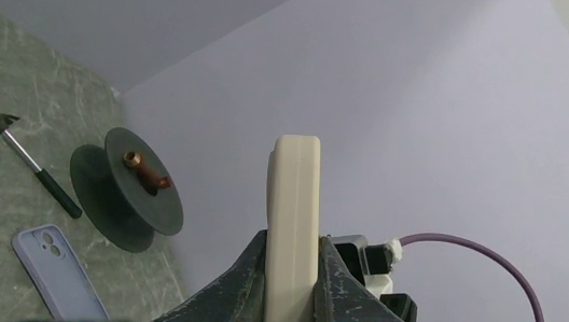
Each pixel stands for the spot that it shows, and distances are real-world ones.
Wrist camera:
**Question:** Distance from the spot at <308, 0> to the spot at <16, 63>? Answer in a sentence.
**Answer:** I get 56.1cm.

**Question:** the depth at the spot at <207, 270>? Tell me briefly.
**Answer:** Close to 92.4cm.

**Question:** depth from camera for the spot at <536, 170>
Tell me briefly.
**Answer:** Around 83.4cm.

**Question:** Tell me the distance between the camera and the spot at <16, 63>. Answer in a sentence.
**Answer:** It's 73.7cm away.

